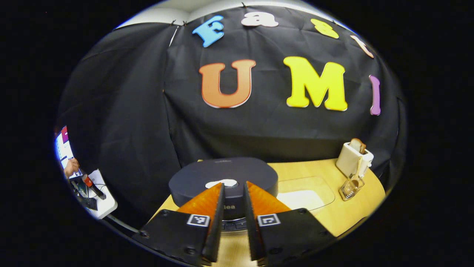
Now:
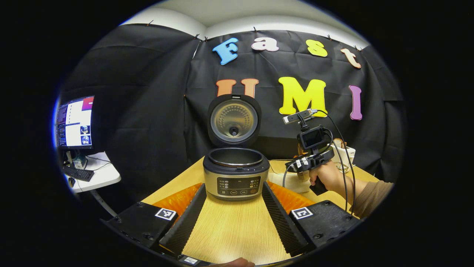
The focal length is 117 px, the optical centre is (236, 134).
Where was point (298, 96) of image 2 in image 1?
[311, 82]
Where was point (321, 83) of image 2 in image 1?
[339, 67]
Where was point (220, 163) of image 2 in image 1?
hidden
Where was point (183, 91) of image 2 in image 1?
[161, 86]
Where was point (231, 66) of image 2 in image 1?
[217, 47]
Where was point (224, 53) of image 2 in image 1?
[207, 34]
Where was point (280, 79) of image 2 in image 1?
[285, 60]
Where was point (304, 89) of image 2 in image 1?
[319, 74]
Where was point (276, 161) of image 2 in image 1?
[283, 166]
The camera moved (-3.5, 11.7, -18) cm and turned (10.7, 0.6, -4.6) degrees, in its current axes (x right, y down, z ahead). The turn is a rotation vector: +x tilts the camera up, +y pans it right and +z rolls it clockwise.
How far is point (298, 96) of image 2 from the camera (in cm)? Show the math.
Match in image 1: (311, 82)
Lens distortion: too large to triangulate
Estimated depth ≈ 63.3 cm
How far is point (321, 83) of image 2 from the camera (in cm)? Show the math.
Match in image 1: (339, 67)
Lens distortion: too large to triangulate
Estimated depth ≈ 54.8 cm
